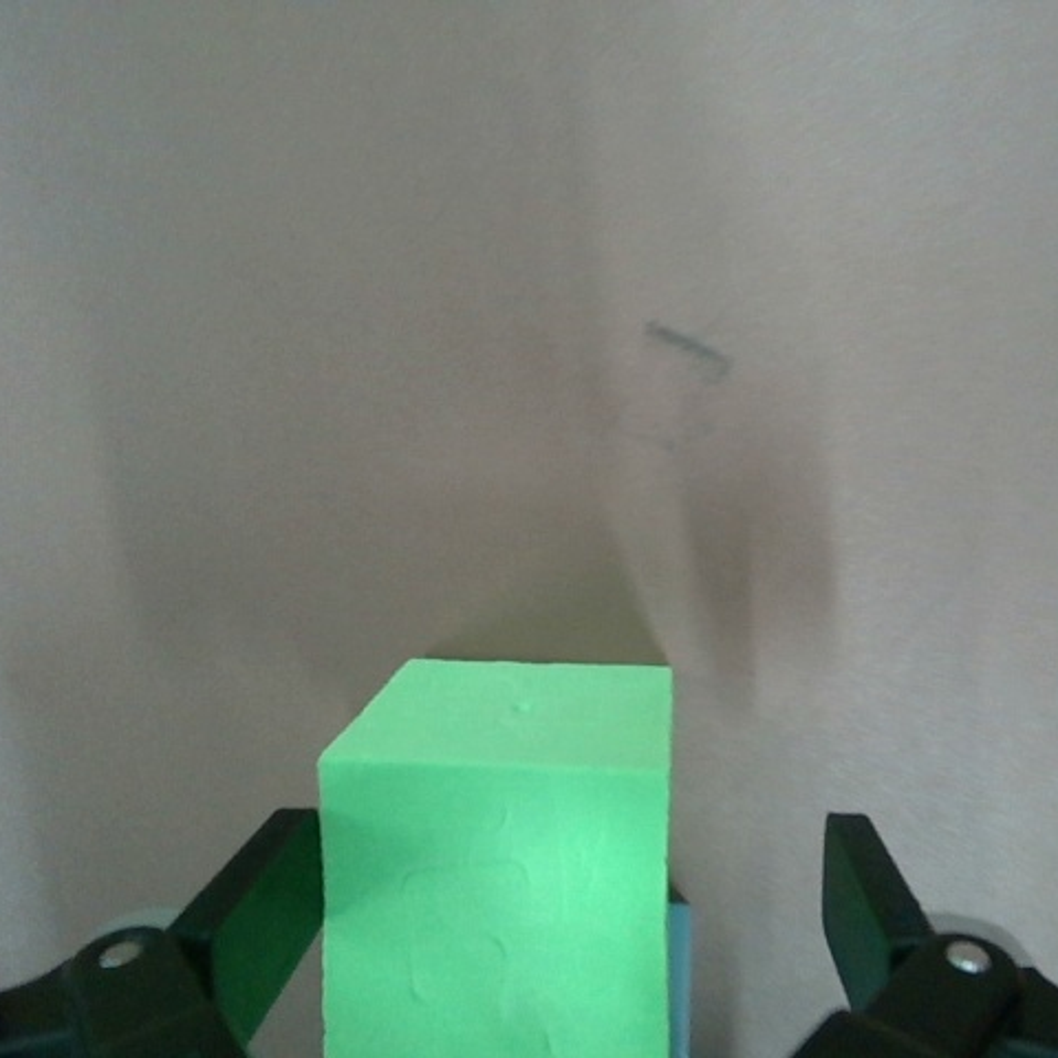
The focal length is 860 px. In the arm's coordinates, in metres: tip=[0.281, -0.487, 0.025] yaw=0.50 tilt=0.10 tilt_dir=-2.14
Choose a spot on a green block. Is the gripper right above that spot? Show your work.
Green block: at (494, 794)
Where the gripper would land: (572, 861)
Gap right in the picture: about -0.009 m
Gap up in the picture: about 0.024 m
Picture right, in the arm's axes = (cos(yaw), sin(yaw)) = (cos(0.50), sin(0.50)) = (0.878, 0.479)
Picture up, in the arm's axes = (-sin(yaw), cos(yaw)) = (-0.479, 0.878)
Move = gap right * picture right + gap up * picture up = -0.009 * (0.878, 0.479) + 0.024 * (-0.479, 0.878) = (-0.019, 0.017) m
Goal = tip + move = (0.281, -0.487) + (-0.019, 0.017) = (0.262, -0.470) m
Length of the move = sqrt((-0.019)^2 + 0.017^2) = 0.025 m
Lined up (within 0.02 m)? 0.025 >= 0.02, so no
